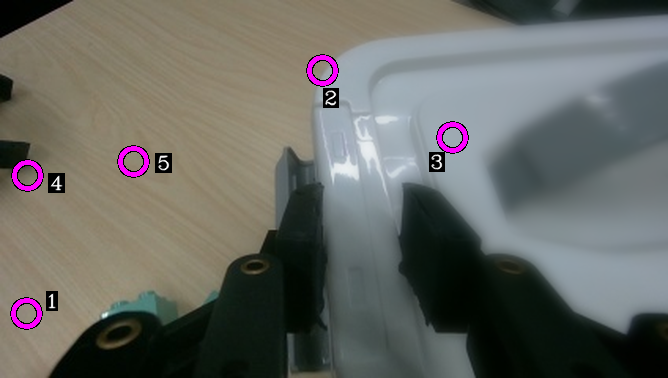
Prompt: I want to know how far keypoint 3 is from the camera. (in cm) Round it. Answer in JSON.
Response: {"estimate_cm": 17}

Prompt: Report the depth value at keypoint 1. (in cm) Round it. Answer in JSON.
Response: {"estimate_cm": 23}

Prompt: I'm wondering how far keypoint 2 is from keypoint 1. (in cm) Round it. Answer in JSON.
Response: {"estimate_cm": 30}

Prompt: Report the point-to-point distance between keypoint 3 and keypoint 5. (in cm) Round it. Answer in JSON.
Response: {"estimate_cm": 26}

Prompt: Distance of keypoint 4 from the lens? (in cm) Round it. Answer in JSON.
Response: {"estimate_cm": 28}

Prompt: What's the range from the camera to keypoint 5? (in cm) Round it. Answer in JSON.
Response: {"estimate_cm": 29}

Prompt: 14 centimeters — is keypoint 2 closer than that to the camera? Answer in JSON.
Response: {"estimate": false}

